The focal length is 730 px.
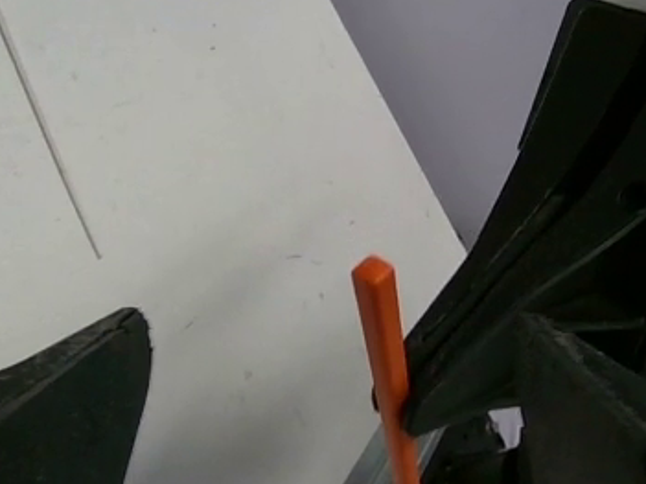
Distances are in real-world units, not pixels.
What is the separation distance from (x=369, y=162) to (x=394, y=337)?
498mm

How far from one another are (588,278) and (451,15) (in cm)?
54.6

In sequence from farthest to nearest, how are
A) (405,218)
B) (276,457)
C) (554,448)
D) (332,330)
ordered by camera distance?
1. (405,218)
2. (332,330)
3. (276,457)
4. (554,448)

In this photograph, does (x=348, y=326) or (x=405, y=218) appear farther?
(x=405, y=218)

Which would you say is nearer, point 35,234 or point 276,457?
point 35,234

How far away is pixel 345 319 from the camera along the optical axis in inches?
21.53

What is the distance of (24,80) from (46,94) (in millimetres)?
13

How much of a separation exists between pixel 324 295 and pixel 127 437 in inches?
15.88

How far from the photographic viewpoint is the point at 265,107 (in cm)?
55.2

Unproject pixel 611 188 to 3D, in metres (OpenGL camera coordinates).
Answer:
(0.072, 0.013, -0.177)

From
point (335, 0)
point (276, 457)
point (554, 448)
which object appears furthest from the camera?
point (335, 0)

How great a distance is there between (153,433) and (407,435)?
0.25m

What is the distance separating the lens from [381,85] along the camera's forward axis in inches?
29.35

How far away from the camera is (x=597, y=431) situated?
93 millimetres

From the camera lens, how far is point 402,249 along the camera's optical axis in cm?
64.1

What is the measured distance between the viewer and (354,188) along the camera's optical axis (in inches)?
24.08

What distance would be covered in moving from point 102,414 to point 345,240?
1.506ft

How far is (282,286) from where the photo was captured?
50.6 cm

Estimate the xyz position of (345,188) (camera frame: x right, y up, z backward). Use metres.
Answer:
(0.019, 0.044, -0.599)

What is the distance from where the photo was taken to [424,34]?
27.74 inches

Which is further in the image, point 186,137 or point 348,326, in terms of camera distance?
point 348,326

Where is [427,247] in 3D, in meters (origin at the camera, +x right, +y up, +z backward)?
(0.099, -0.005, -0.675)

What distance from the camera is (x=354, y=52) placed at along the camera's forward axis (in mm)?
682
